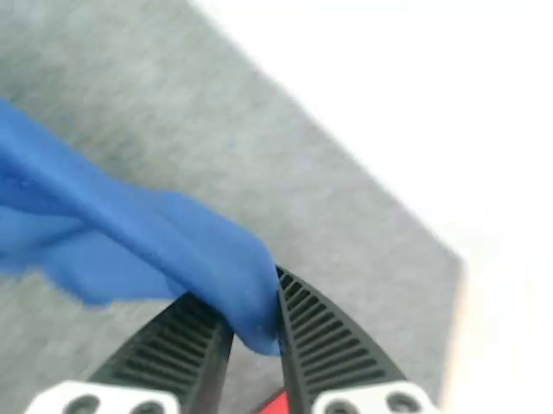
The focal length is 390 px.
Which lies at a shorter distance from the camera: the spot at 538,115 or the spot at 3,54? The spot at 3,54 is closer.
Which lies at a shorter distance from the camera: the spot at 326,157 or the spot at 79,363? The spot at 79,363 is closer.
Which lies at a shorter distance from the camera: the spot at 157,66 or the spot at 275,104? The spot at 157,66 is closer.
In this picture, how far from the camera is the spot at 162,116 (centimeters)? It's about 38.1 centimeters away.
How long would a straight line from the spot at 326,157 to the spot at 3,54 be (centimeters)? approx 33.9 centimeters
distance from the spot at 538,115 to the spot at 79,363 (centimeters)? The distance is about 44.7 centimeters.
